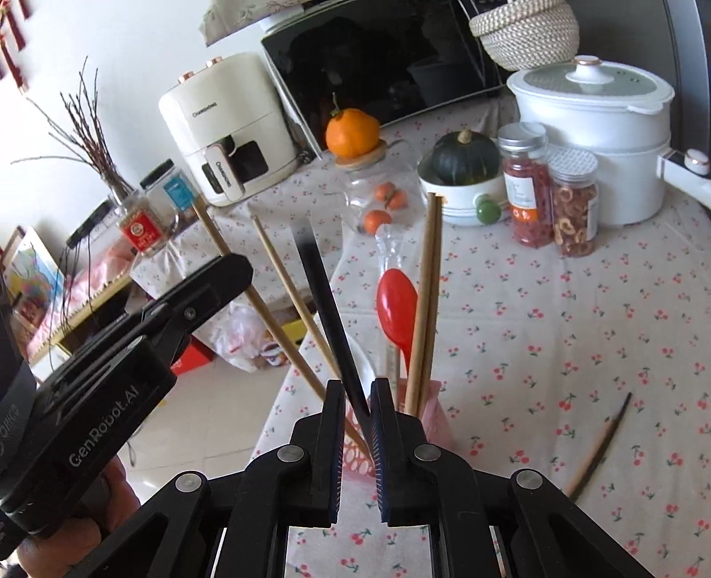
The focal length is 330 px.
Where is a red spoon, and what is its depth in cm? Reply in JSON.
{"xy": [396, 299], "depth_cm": 18.1}
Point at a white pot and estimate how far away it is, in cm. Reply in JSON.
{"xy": [589, 91], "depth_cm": 24.2}
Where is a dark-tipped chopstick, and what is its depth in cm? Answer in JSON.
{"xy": [349, 378], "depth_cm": 11.9}
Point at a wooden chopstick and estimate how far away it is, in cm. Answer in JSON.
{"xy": [430, 221], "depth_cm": 15.5}
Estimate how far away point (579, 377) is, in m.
0.25
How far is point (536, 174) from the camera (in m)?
0.30
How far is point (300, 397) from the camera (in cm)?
36.6
